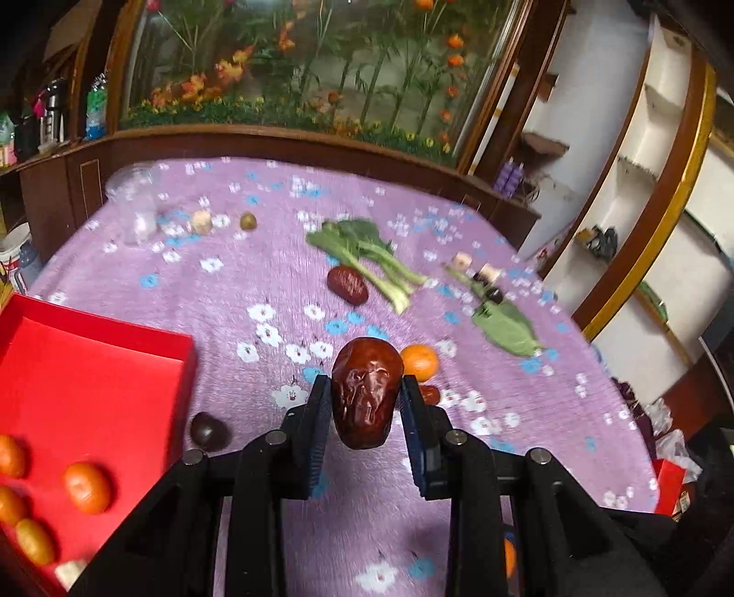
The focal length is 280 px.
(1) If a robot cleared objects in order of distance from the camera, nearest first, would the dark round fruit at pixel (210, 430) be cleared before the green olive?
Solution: yes
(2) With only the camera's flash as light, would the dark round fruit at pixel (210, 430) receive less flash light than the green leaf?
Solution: no
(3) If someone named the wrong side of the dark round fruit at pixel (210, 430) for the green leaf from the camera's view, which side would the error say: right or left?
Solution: left
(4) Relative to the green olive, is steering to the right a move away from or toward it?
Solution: away from
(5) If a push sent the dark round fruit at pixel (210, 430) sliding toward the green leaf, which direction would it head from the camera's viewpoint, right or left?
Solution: right
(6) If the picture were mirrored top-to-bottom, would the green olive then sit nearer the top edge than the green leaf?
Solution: no
